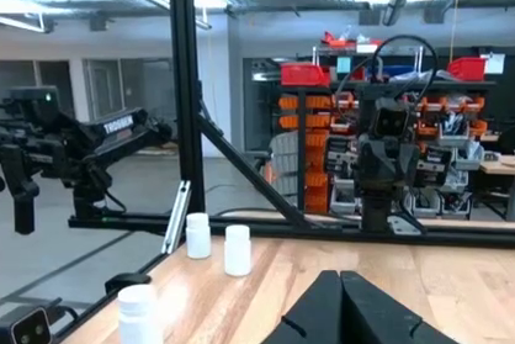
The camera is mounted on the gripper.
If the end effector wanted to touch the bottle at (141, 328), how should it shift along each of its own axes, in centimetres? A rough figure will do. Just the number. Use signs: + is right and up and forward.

-17, -19, 23

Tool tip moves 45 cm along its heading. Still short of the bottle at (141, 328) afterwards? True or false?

False

